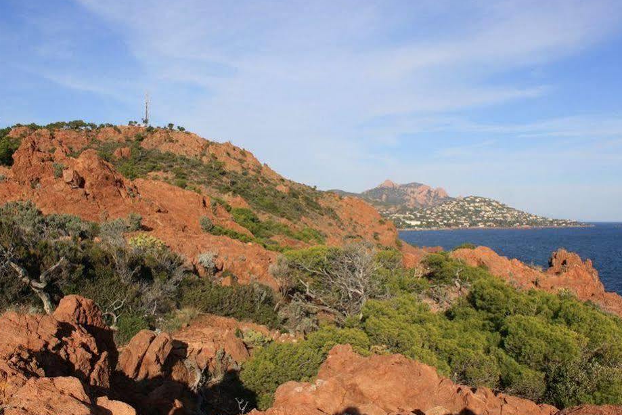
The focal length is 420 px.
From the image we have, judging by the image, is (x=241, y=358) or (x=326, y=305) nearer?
(x=241, y=358)

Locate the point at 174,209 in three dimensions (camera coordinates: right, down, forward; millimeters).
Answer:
(-8302, 131, 25295)

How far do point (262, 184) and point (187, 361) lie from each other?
38.5 meters

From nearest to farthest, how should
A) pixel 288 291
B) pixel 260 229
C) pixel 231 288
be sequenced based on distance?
1. pixel 231 288
2. pixel 288 291
3. pixel 260 229

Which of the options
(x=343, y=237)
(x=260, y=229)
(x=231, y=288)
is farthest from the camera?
(x=343, y=237)

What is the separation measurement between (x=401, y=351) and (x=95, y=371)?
6.82 meters

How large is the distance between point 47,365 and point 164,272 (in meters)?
9.71

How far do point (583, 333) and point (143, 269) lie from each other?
14378 millimetres

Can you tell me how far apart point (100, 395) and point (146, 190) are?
21.3 metres

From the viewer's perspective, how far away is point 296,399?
609 centimetres

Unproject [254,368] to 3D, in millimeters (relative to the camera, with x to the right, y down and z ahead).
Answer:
(-1345, 3815, 9819)

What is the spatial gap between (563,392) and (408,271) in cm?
1077

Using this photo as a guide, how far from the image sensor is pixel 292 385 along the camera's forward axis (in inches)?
260

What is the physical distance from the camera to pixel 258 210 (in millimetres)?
37664

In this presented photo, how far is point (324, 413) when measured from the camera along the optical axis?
18.7ft

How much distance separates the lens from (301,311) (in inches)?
643

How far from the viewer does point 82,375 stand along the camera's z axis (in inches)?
248

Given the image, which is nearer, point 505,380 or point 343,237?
point 505,380

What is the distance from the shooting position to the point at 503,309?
1383 cm

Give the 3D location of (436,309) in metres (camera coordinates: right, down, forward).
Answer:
(5.00, 4.08, 16.56)

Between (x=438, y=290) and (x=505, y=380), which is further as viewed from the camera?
(x=438, y=290)

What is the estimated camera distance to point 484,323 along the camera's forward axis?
13.4 metres

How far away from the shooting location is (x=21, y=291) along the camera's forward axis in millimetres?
11508
